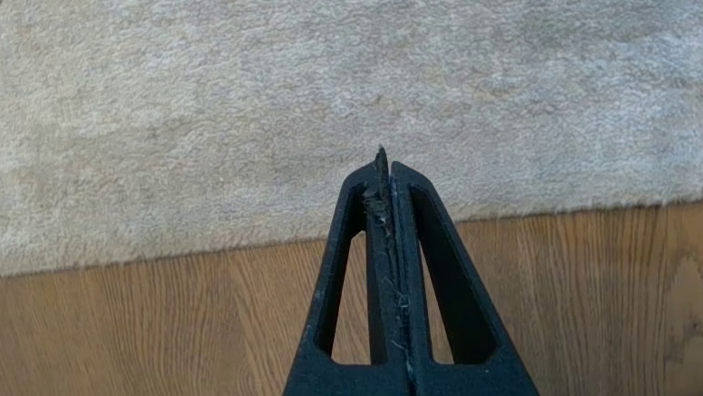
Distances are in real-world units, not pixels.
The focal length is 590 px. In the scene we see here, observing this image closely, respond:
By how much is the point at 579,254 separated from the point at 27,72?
489 millimetres

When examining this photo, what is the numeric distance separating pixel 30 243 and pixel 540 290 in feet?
1.496

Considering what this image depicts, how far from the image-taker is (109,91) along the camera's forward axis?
47.8 cm

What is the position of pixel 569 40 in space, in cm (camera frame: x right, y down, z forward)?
(16.6, -12.0, 45.6)

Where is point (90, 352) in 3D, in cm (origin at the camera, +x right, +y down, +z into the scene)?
(-24.9, 14.8, 54.8)

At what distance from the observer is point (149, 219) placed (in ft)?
1.654

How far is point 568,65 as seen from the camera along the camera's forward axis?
46.0 centimetres

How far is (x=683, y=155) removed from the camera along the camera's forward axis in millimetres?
458

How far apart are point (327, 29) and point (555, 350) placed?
34.6 centimetres

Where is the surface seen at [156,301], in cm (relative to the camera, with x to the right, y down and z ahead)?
(-17.9, 9.4, 53.0)

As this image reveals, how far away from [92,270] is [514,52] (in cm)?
40.8

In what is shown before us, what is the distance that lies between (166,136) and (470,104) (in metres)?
0.250

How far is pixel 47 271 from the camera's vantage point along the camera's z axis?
527 millimetres

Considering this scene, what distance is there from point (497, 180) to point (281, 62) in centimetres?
19.8

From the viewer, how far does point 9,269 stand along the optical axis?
1.719ft

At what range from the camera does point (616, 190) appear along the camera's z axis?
475 millimetres

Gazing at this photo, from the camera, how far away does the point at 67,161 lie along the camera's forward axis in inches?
19.48

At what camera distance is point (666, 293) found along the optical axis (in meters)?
0.516
